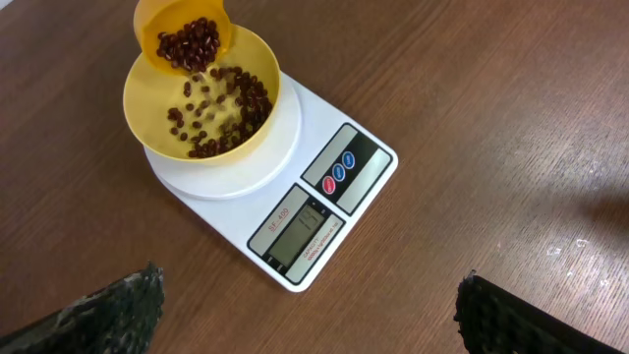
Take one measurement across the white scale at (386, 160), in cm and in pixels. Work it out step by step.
True size ≈ 15.0 cm
Edges: (217, 229), (324, 101)
Size in the image = √((324 - 217)² + (229 - 101)²) = 167 px
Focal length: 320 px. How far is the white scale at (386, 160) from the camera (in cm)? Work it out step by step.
Distance = focal length · true size / size in the image = 320 · 15.0 / 167 = 28.7 cm
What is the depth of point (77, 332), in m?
0.062
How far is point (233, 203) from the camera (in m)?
0.274
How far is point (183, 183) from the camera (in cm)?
26.8
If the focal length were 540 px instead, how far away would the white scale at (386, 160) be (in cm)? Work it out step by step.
Distance = focal length · true size / size in the image = 540 · 15.0 / 167 = 48.5 cm
